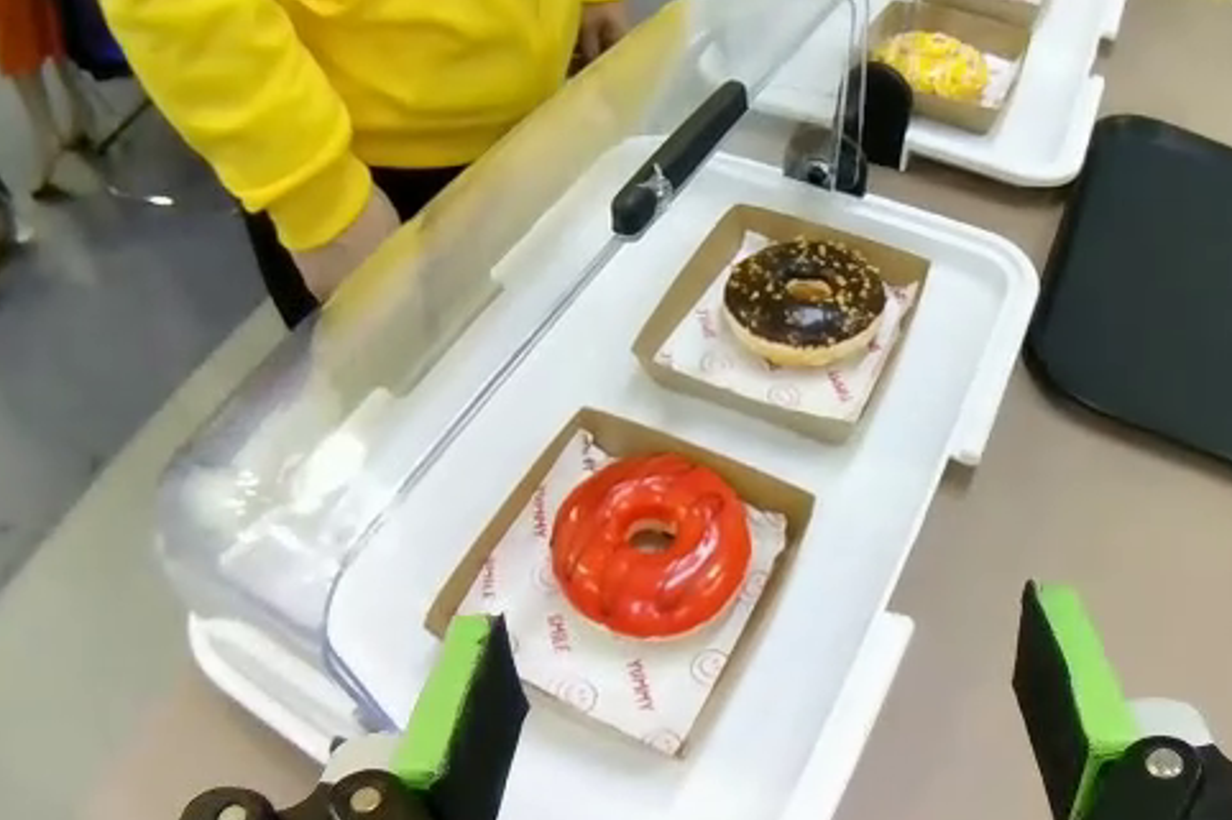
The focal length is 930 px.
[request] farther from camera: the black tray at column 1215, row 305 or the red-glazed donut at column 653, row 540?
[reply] black tray
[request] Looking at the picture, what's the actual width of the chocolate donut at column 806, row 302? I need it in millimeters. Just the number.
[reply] 92
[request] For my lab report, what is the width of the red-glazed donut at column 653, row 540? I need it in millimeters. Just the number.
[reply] 89
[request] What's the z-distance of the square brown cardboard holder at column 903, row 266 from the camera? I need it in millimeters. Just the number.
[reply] 557
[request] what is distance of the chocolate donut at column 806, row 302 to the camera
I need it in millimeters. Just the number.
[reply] 513
